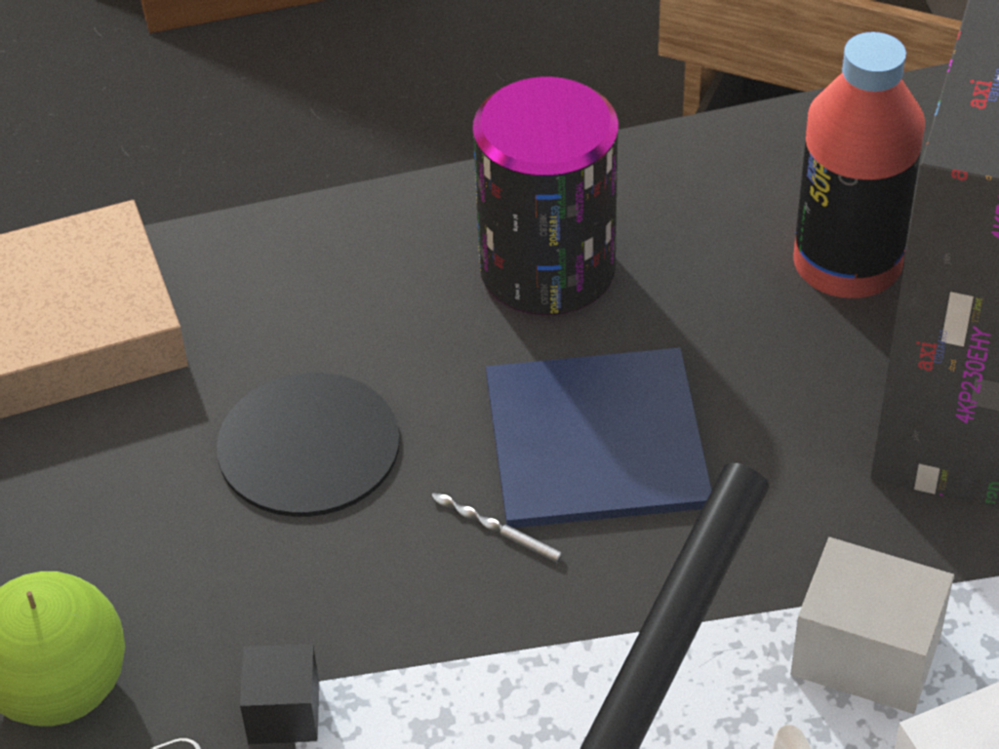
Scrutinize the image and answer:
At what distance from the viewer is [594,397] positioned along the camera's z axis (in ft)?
3.668

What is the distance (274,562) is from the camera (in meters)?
1.061

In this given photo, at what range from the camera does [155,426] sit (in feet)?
3.681

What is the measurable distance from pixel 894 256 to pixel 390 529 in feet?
1.015

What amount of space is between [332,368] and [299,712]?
9.10 inches

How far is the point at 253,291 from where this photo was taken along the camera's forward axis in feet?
3.888

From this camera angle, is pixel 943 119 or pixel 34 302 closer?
pixel 943 119

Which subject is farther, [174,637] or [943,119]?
[174,637]

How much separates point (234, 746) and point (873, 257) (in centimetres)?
42.3

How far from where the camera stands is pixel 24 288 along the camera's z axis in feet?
3.763

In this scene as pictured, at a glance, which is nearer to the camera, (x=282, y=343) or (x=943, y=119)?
(x=943, y=119)

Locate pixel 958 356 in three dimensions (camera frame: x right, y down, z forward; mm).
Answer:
(212, -8, 1003)

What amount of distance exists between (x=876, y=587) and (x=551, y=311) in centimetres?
26.1

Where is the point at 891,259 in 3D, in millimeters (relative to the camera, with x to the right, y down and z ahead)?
(208, -61, 1157)

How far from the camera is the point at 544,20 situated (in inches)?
97.51

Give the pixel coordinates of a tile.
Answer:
(596,438)

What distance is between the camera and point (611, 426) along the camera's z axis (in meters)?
1.105

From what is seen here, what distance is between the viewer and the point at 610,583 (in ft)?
3.436
